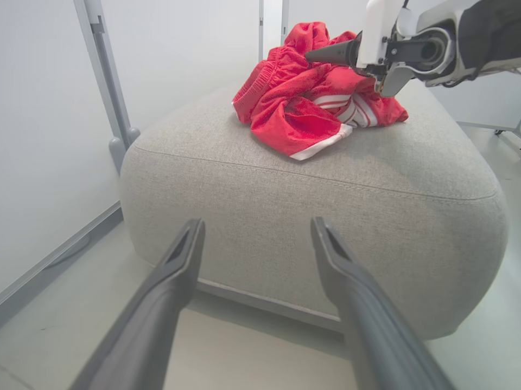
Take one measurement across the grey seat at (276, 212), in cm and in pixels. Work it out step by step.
Physical span ≈ 53.5 cm
Endpoints: (124, 216), (504, 208)
Span in the image = √((504 − 124)² + (216 − 208)²) = 380 px
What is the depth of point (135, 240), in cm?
47.3
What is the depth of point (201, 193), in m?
0.364
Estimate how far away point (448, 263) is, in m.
0.303
